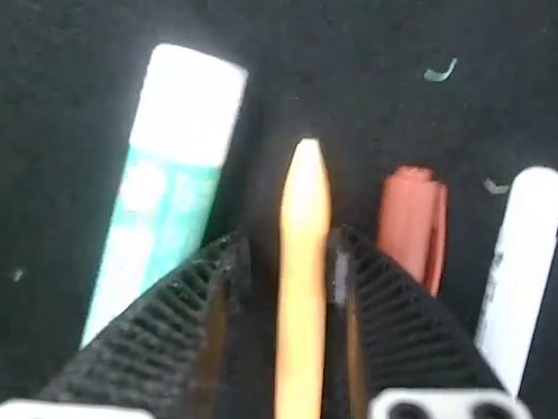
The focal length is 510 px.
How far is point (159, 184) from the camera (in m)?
0.109
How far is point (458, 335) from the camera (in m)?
0.093
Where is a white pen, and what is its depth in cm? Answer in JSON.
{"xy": [521, 244], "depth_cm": 11.9}
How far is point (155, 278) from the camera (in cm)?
11.2
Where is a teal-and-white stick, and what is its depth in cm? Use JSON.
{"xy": [170, 171], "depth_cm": 10.9}
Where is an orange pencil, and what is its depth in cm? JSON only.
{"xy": [304, 189], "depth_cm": 11.5}
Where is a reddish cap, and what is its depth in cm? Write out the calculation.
Position in the image: (412, 217)
Endpoints: (378, 226), (445, 233)
Size in pixels = sqrt((445 - 378)^2 + (233 - 226)^2) = 67 px
Actual size ≈ 1.6 cm
Depth = focal length * actual size / size in pixels = 510 * 1.6 / 67 = 12.2 cm
